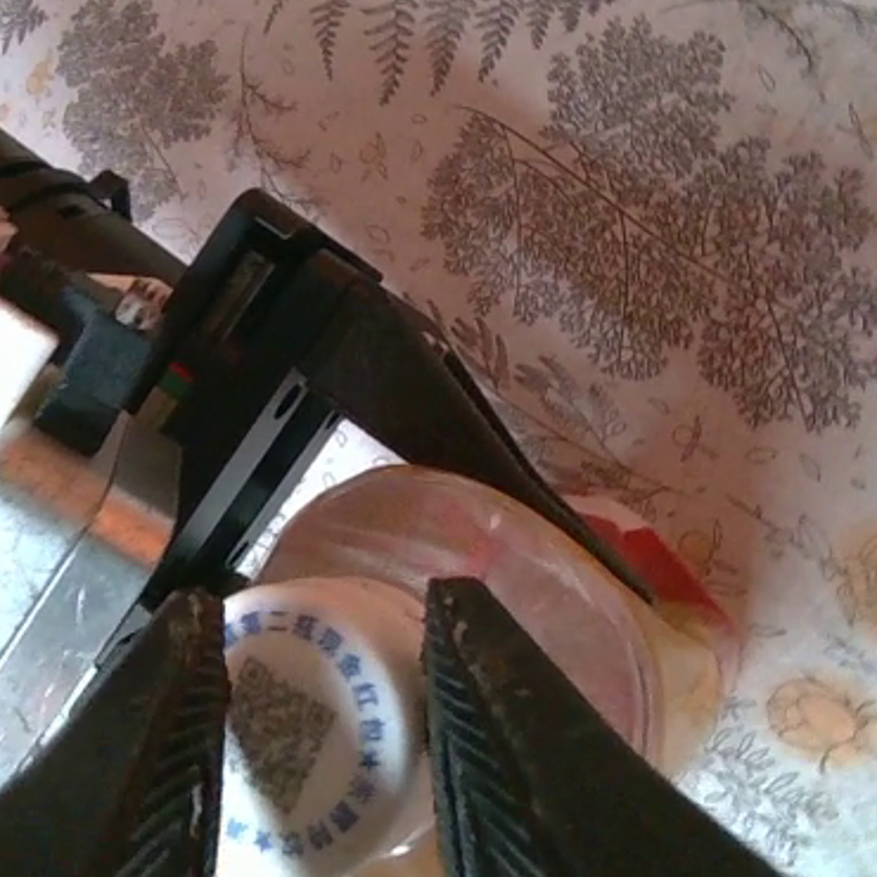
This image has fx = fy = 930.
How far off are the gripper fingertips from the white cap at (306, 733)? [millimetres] 10
